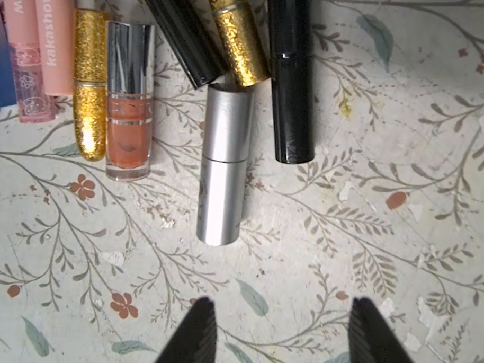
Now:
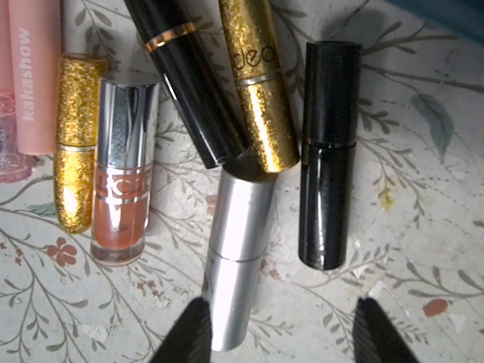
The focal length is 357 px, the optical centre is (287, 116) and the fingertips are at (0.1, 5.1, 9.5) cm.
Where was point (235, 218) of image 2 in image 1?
[220, 126]
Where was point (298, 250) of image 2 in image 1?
[275, 156]
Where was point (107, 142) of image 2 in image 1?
[114, 73]
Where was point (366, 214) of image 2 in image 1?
[331, 123]
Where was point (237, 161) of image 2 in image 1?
[219, 82]
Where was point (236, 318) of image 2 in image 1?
[229, 215]
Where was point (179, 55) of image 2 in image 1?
out of view
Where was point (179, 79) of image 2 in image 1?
[166, 16]
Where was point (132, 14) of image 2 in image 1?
out of view
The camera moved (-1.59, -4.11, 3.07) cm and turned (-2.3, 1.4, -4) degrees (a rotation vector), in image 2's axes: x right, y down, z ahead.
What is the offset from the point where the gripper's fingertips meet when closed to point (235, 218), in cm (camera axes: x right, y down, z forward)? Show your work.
In image 1: (220, 126)
Lens distortion: small
With the camera's turn undone = (220, 126) rotated by (2.3, -1.4, 4) degrees = (211, 107)
Shift in y = 107 - 218 = -111 px
Pixels from centre = 107 - 116 = -9 px
Depth = (focal length * move down - pixels from centre * move ahead) / shift = (357 * (-4.11) - (-9) * 3.07) / (-111) = (-1467.27 - (-27.63)) / (-111) = -1439.64 / (-111) = 13.0 cm
Right of the camera ~ -1.9 cm
Down from the camera ~ 3.5 cm
Offset = (right, down, depth) - fingertips = (-1.9, 3.5, 13.0) - (0.1, 5.1, 9.5) = (-2.0, -1.6, 3.5) cm
Would closing now pinch that exact spot? no
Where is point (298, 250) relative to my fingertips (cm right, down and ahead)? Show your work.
In image 1: (275, 156)
Lens distortion: small
With the camera's turn undone = (275, 156) rotated by (2.3, -1.4, 4) degrees = (264, 140)
Shift in y = 140 - 250 = -110 px
Pixels from centre = 140 - 116 = 24 px
Depth = (focal length * move down - pixels from centre * move ahead) / shift = (357 * (-4.11) - 24 * 3.07) / (-110) = (-1467.27 - 73.68) / (-110) = -1540.95 / (-110) = 14.0 cm
Right of the camera ~ 0.4 cm
Down from the camera ~ 4.9 cm
Offset = (right, down, depth) - fingertips = (0.4, 4.9, 14.0) - (0.1, 5.1, 9.5) = (0.3, -0.2, 4.5) cm
Would closing now pinch that exact spot? no
